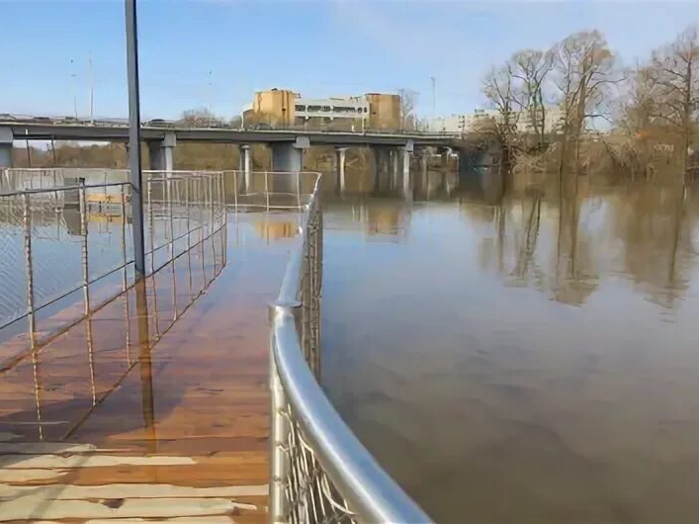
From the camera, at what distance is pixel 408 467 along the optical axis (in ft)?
14.1

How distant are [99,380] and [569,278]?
7871 millimetres

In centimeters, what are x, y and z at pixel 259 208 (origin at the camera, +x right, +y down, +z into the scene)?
(-254, -152, 1995)

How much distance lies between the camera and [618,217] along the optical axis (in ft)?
71.4

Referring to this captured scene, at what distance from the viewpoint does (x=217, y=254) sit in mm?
10266

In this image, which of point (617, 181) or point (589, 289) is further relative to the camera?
point (617, 181)

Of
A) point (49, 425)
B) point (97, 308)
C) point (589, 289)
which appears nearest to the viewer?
point (49, 425)

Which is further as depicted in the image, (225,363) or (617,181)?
(617,181)

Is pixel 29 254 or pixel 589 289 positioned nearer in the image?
pixel 29 254

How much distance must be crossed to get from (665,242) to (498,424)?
11.8 m

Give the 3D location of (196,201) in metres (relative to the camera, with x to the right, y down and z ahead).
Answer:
(-2.84, -1.13, 13.14)

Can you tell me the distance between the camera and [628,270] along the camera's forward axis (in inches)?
448

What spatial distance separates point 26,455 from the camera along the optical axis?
10.4 ft

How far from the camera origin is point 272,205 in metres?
21.5

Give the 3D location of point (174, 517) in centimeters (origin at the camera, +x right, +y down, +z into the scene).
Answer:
(-65, 95, 264)

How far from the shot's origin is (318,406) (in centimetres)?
110

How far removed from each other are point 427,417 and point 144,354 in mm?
2040

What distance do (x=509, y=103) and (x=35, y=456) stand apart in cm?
6170

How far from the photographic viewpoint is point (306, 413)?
3.57 feet

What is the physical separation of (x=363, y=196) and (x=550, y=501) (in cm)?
3135

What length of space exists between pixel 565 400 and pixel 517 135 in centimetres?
6021

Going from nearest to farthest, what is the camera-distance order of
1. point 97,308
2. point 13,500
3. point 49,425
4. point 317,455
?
point 317,455 → point 13,500 → point 49,425 → point 97,308

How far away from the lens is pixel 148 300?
680 centimetres
